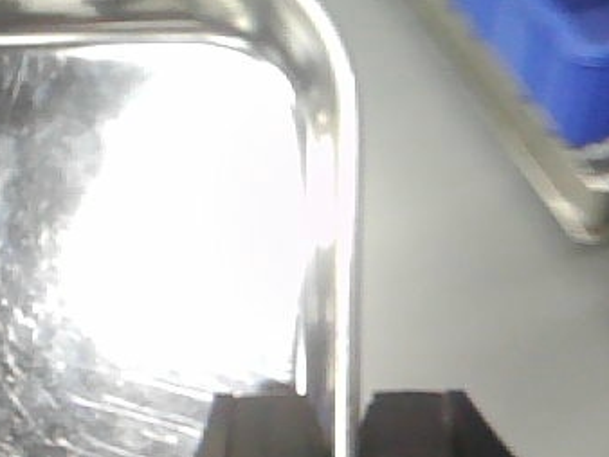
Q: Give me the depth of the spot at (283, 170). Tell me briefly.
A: Approximately 0.22 m.
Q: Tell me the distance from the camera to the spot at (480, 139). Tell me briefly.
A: The camera is 1.42 m from the spot at (480, 139).
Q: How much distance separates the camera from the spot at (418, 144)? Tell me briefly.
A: 1.43 m.
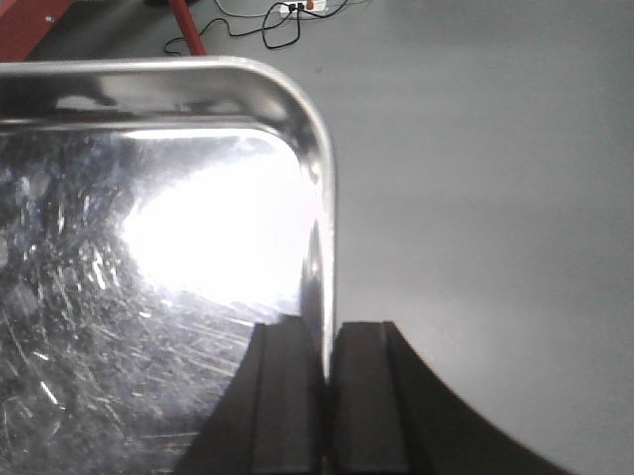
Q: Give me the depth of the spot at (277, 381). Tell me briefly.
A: Approximately 0.10 m.
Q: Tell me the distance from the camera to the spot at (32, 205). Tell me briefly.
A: The camera is 0.21 m from the spot at (32, 205).
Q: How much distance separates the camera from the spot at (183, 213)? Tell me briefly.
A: 0.20 m.
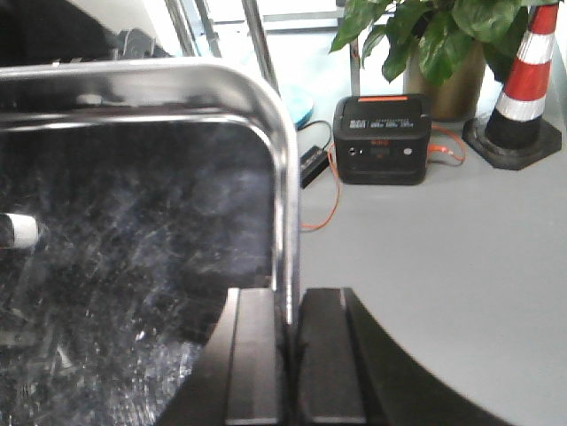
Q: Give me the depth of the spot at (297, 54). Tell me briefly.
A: Approximately 2.09 m.
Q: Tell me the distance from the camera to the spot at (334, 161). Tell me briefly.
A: The camera is 1.60 m from the spot at (334, 161).
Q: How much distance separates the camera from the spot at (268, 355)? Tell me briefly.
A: 0.09 m.
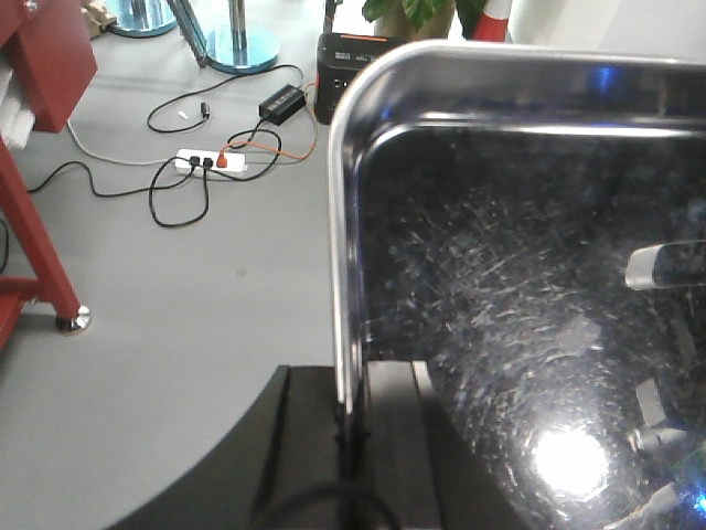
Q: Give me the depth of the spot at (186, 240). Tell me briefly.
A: Approximately 1.52 m.
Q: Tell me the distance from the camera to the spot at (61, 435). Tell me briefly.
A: The camera is 1.15 m from the spot at (61, 435).
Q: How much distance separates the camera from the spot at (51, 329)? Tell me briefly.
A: 1.30 m.
